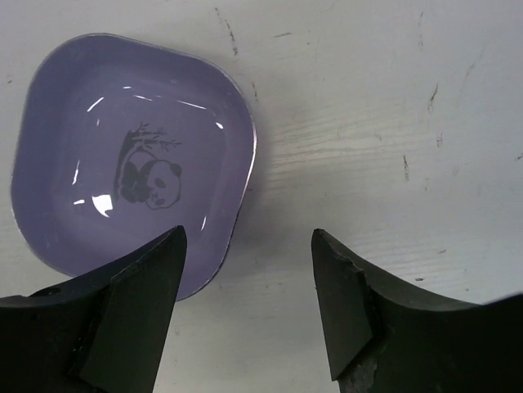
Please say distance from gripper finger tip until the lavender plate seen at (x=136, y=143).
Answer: 116 millimeters
